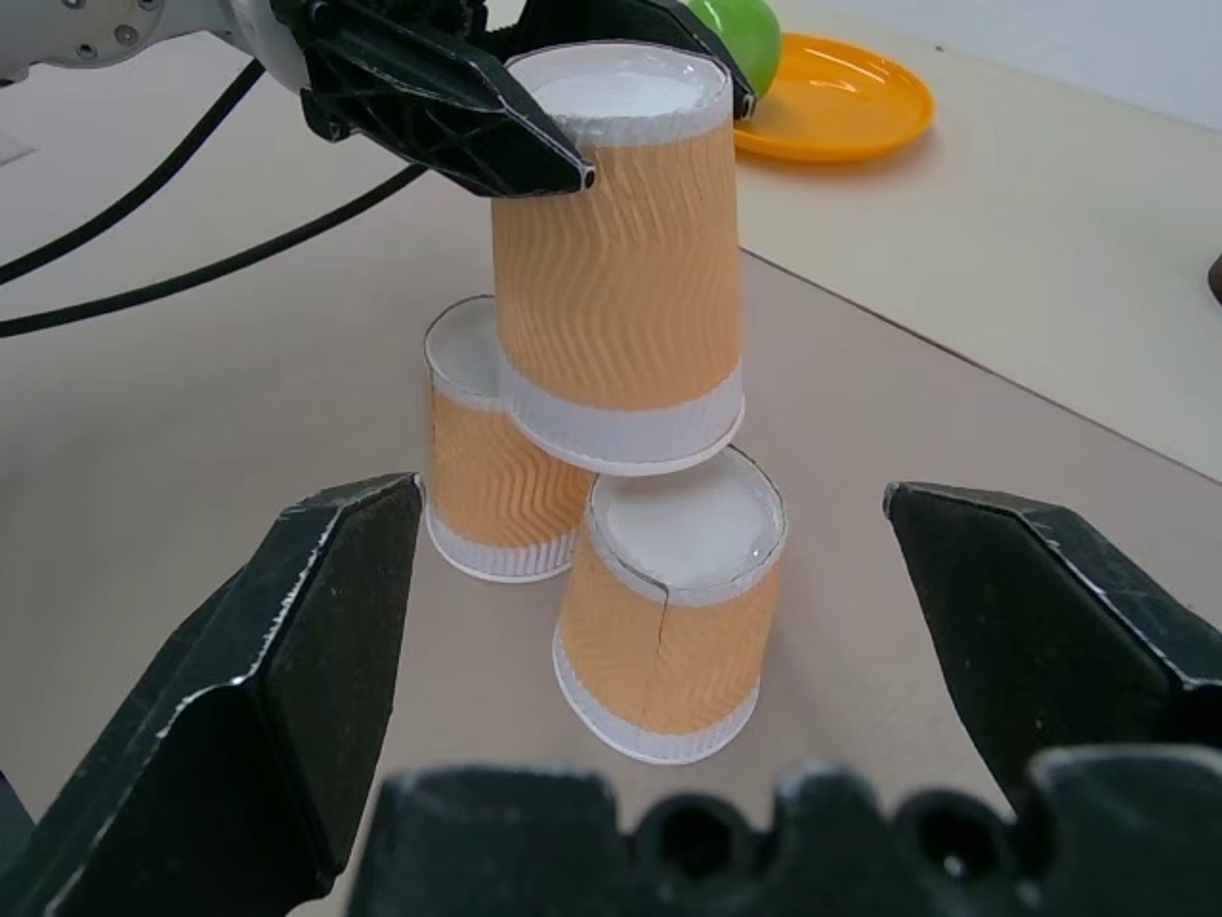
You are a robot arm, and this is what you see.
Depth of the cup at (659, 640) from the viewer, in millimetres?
200
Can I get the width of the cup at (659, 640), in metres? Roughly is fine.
0.06
